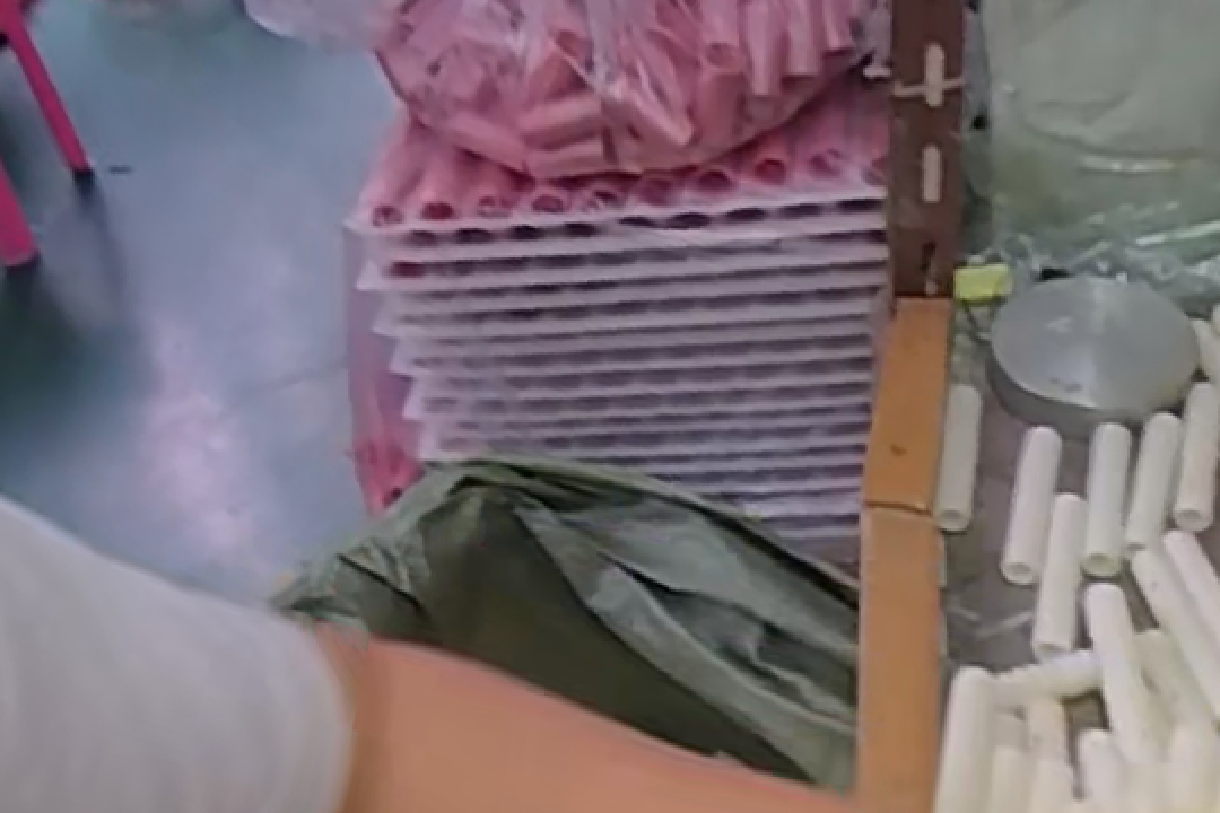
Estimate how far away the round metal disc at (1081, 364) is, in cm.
65.0
